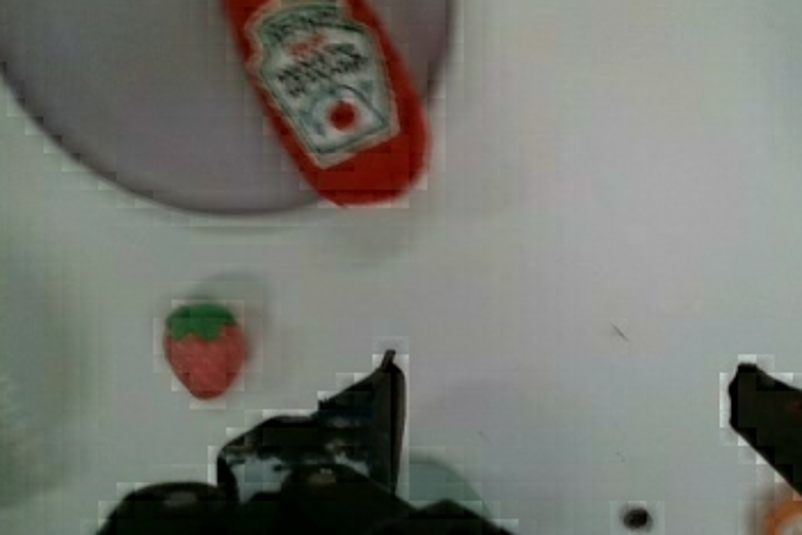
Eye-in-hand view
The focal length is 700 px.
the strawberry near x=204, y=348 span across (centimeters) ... 4.2
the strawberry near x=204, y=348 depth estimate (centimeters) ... 37.2
